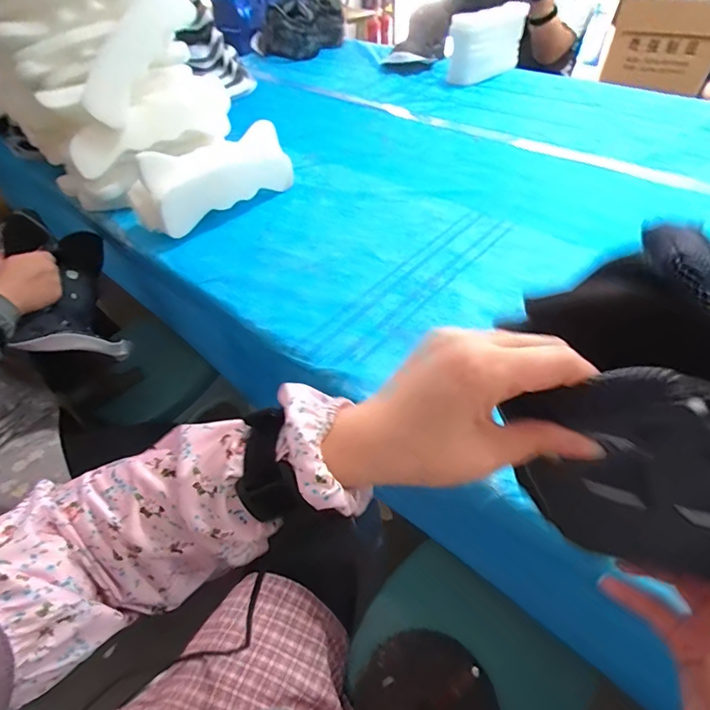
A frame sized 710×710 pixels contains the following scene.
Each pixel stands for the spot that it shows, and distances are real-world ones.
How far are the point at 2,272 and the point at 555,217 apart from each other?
94.3cm

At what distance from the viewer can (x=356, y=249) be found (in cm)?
71.9

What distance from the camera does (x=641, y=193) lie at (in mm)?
759

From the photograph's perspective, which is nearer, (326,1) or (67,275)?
(67,275)

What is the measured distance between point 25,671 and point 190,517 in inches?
3.80

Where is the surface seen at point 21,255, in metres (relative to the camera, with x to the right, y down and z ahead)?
(-0.579, -0.173, 0.791)

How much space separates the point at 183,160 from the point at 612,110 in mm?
965

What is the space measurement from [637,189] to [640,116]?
0.398 m

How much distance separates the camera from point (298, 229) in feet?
2.524

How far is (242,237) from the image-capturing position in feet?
2.472

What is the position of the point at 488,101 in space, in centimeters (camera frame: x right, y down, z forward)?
(33.5, -63.7, 114.3)

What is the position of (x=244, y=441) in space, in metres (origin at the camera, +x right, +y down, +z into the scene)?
(-0.063, 0.049, 0.260)

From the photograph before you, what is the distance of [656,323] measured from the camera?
9.79 inches

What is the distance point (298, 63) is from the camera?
146.7 centimetres

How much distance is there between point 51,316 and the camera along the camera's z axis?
31.15 inches

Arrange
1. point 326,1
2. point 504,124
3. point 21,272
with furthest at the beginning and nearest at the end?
point 326,1 > point 504,124 > point 21,272

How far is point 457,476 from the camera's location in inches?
9.00

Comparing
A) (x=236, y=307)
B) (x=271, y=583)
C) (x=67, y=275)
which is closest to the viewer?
(x=271, y=583)

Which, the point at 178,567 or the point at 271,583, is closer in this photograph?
the point at 178,567

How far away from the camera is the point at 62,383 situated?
3.122 feet

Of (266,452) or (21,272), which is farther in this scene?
(21,272)

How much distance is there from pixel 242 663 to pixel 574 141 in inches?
42.97

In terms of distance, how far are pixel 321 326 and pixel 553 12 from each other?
1.549 metres
